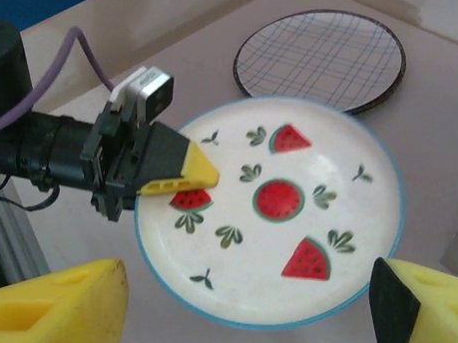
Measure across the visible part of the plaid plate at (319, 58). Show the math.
Real span ≈ 26.6 cm
Edge pixels: (242, 43), (404, 72)
Span in pixels = √((404 − 242)² + (72 − 43)²) = 165 px
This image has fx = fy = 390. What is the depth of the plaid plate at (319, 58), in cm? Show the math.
Depth = focal length × real span / span in pixels = 390 × 26.6 / 165 = 62.9 cm
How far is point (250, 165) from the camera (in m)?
0.338
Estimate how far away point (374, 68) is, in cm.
59.4
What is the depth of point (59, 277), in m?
0.080
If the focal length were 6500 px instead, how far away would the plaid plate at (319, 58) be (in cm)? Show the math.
Depth = focal length × real span / span in pixels = 6500 × 26.6 / 165 = 1047.9 cm
